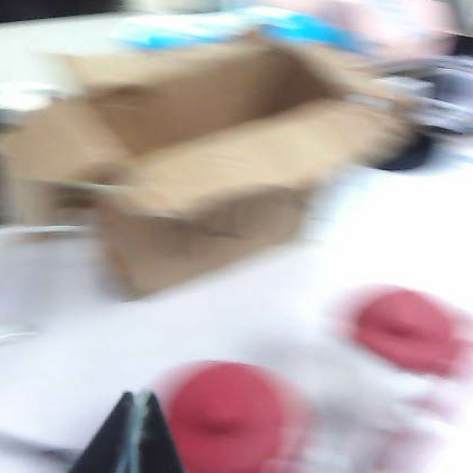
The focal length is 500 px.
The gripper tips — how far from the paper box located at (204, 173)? About 0.209 m straight-line.
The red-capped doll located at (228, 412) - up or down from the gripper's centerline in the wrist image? Down, in the camera frame.
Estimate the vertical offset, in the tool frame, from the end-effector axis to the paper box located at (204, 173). The up/down offset of the paper box located at (204, 173) from the tool axis, in the tool frame, is 0.046 m down.
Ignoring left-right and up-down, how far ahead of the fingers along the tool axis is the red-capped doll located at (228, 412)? Roughly 0.073 m.
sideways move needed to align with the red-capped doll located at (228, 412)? 0.024 m to the right to line up with the red-capped doll located at (228, 412).
